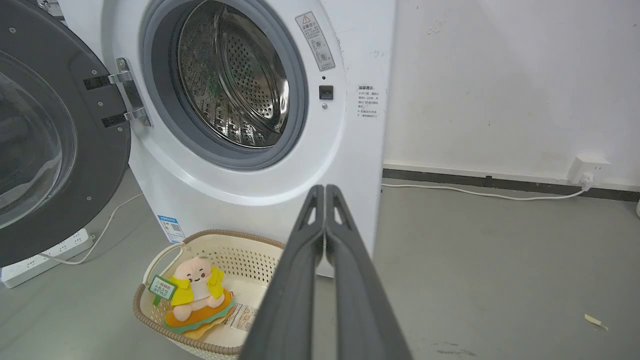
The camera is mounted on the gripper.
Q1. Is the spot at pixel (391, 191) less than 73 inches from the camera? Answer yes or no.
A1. yes

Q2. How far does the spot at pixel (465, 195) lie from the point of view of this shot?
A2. 35.6 inches

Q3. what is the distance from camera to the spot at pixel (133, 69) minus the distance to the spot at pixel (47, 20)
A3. 4.5 inches

